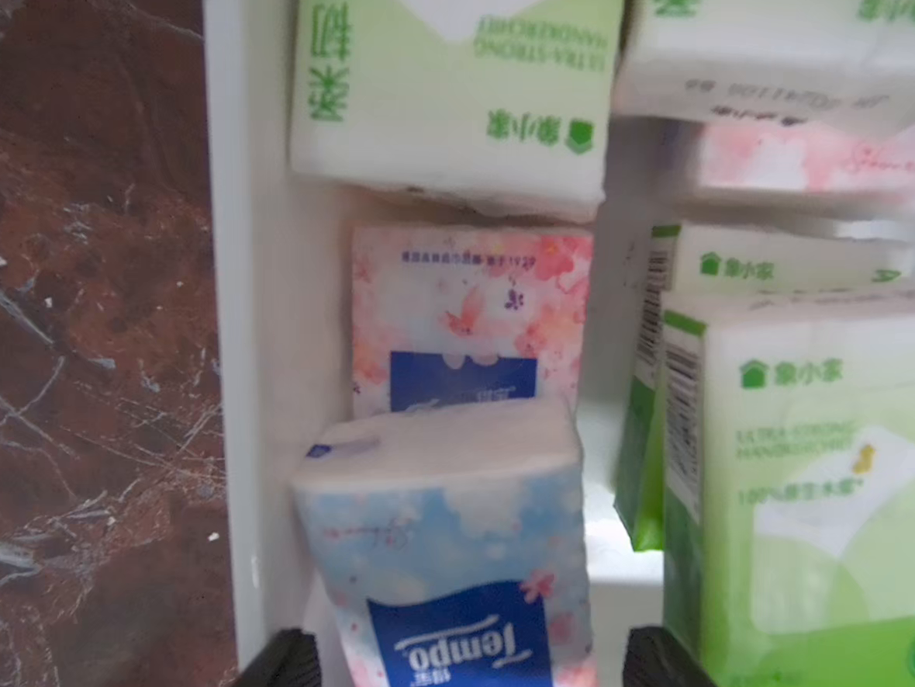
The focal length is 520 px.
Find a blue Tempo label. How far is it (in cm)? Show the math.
Position in the image: (464, 652)
Opposite edges: (382, 658), (546, 638)
Span in the image = sqrt((546 - 382)**2 + (658 - 638)**2) = 165 px
True span ~ 3.2 cm
Depth = focal length * true span / span in the image = 520 * 3.2 / 165 = 10.1 cm
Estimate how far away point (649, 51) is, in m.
0.081
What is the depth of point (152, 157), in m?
0.137
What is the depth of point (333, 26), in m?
0.078
